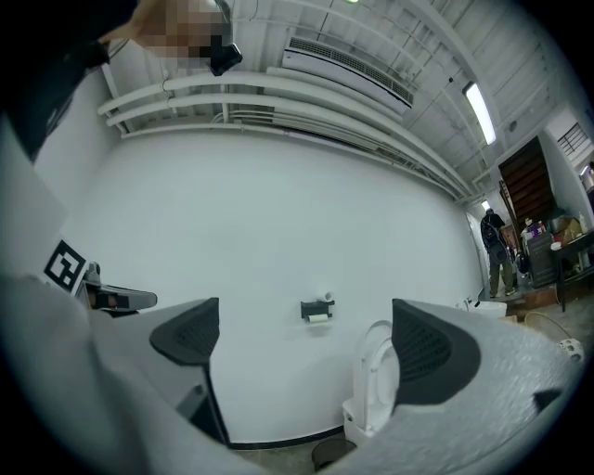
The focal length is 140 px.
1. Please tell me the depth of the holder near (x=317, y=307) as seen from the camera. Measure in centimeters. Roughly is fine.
71
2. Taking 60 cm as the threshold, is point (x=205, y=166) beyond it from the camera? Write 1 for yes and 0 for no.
1
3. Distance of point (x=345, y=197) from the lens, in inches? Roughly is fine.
44
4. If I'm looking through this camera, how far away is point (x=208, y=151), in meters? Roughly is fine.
0.98
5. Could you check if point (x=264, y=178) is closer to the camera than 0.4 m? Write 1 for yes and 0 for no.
0
